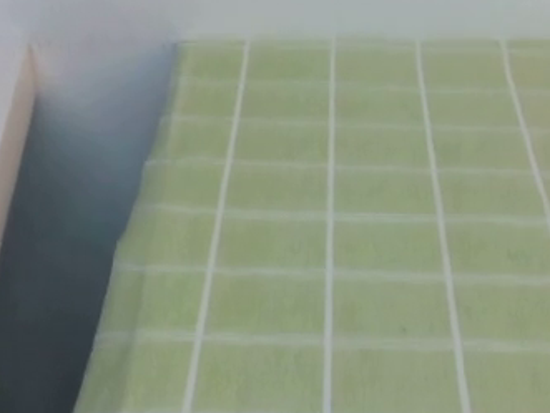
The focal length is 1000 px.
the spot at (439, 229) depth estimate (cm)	43.6
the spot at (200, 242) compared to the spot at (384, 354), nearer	spot at (384, 354)
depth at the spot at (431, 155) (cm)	49.1
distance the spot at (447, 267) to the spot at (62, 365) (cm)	40.8
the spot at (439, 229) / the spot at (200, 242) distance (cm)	10.4
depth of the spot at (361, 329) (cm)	38.2
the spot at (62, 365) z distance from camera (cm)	74.0
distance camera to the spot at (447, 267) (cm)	41.3
